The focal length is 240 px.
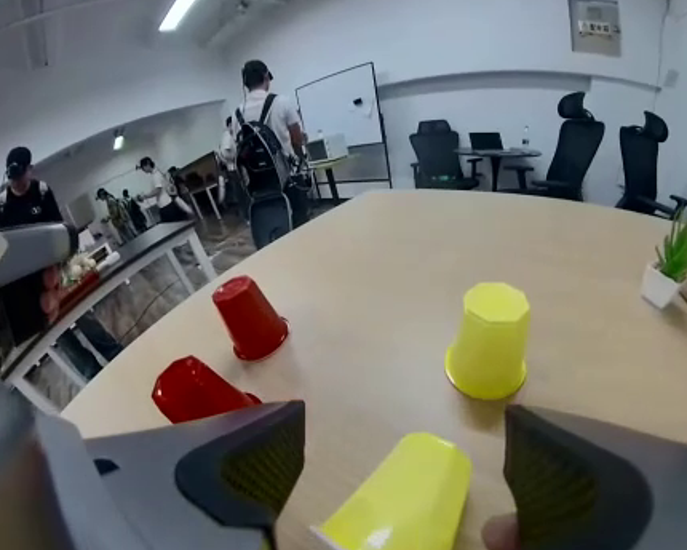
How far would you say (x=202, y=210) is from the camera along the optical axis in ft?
17.66

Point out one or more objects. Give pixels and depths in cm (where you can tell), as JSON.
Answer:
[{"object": "table", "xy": [363, 247], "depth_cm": 44.6}, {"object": "tipped yellow cup", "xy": [390, 518]}]

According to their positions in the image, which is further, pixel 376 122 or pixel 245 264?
pixel 376 122

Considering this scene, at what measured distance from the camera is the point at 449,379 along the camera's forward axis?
18.1 centimetres

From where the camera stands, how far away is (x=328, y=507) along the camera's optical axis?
0.13 m

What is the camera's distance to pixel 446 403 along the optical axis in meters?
0.16

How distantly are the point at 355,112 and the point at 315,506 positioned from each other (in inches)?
121.33

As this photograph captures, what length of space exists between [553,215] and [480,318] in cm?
48.2

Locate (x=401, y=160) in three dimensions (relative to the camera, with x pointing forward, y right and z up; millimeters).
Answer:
(2708, 653, 1393)

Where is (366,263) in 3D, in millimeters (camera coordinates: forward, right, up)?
(391, 37, 20)

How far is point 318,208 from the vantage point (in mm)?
3491

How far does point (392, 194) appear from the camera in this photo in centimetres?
73.7

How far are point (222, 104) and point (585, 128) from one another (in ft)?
17.49

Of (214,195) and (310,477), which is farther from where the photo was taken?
(214,195)

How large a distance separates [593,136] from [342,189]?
2.96m

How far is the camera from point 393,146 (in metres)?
2.67

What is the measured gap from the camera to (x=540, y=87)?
4.530 ft
